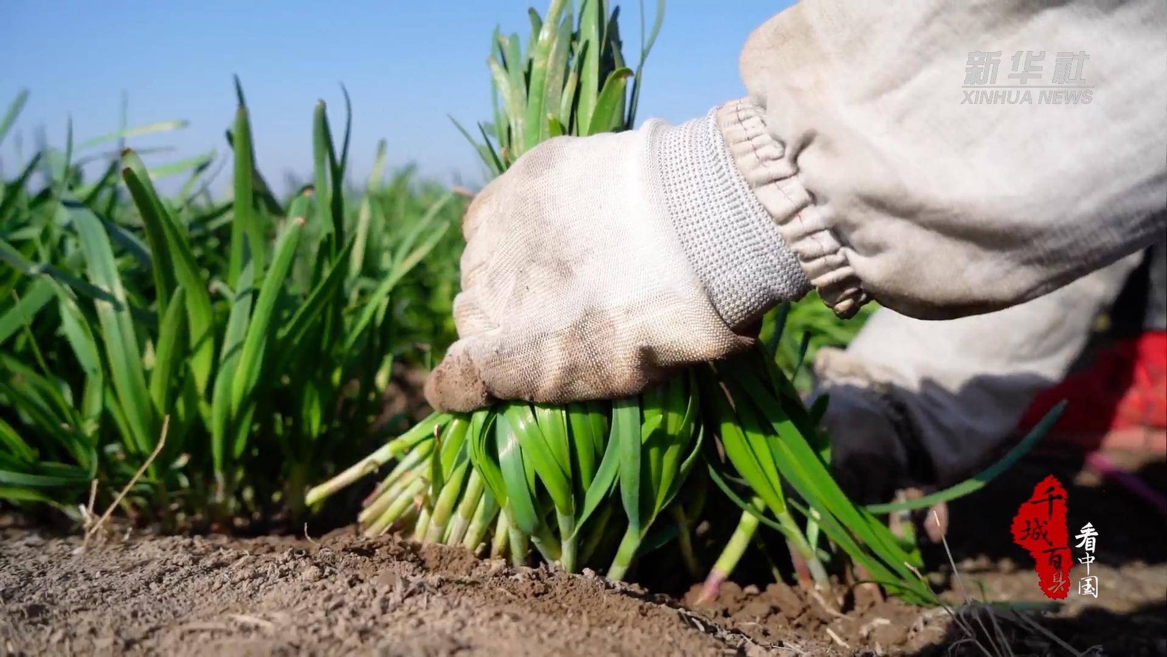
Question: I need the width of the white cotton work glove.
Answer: Around 9.9 cm, I'd say.

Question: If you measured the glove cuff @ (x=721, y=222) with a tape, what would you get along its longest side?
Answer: I make the glove cuff @ (x=721, y=222) about 8.1 cm.

